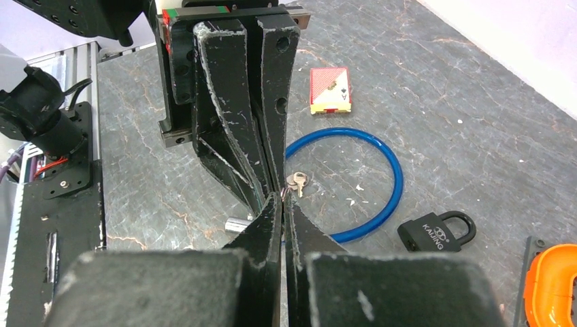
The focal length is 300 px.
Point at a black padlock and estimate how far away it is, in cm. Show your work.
Location: (425, 234)
Opposite edges: (397, 231), (475, 231)
Apparent span = 475 - 397 = 78 px
True span ~ 9.2 cm
Distance = focal length * true span / apparent span = 300 * 9.2 / 78 = 35.4 cm
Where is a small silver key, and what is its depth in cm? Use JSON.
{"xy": [299, 177], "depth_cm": 42.6}
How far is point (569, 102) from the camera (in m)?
0.456
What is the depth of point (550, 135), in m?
0.430
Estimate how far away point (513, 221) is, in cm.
36.8
